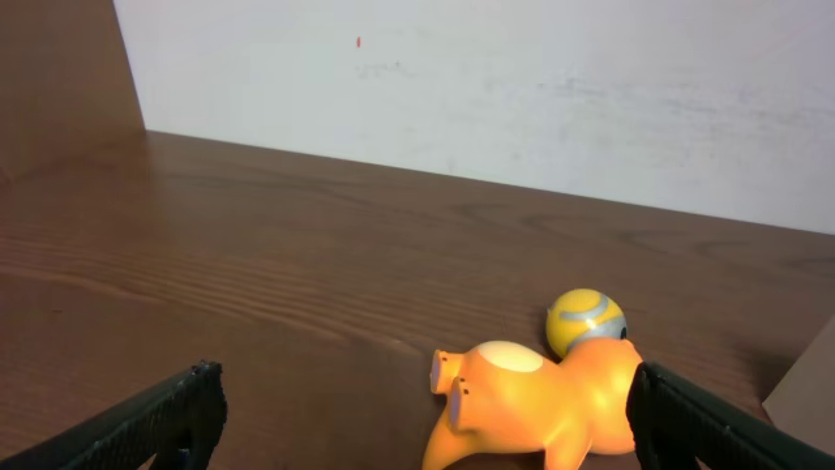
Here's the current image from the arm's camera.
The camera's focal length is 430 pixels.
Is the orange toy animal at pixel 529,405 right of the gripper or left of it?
right
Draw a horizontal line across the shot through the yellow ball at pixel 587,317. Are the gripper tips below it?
yes
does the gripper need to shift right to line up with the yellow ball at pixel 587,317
yes
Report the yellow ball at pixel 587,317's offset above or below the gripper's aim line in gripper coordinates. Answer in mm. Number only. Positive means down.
112
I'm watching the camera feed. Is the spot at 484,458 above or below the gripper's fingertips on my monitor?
below
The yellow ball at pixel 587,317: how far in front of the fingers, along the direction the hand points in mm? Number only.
173
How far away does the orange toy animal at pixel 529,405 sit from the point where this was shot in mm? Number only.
220
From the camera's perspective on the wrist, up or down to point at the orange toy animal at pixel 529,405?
down
